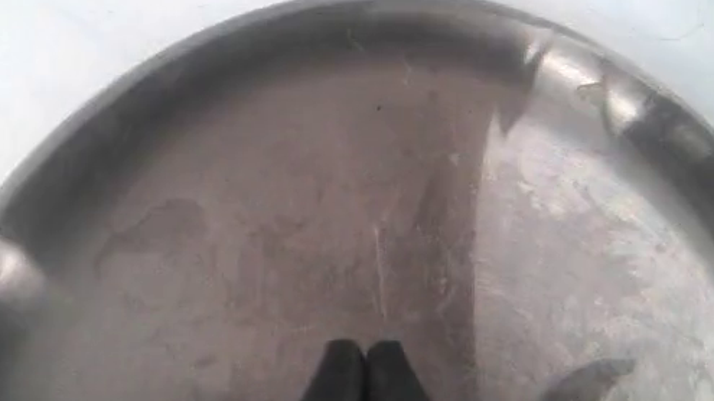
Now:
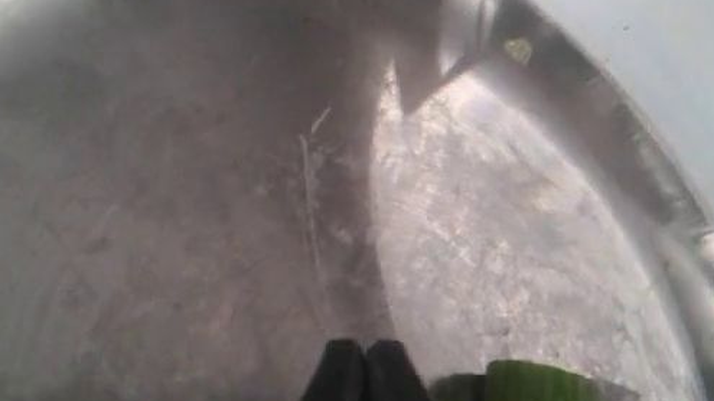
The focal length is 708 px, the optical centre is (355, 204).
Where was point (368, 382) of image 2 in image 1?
on the gripper
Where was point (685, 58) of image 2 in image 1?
out of view
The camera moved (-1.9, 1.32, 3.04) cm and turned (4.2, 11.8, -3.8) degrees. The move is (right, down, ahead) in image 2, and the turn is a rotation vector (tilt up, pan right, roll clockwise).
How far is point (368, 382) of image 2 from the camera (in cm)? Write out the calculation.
Same point in image 1: it moves with the camera, so can't triangulate
Depth by eye ≈ 9.9 cm
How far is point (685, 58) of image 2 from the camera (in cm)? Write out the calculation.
Same point in image 1: out of view, so can't triangulate
Depth by eye ≈ 29.1 cm
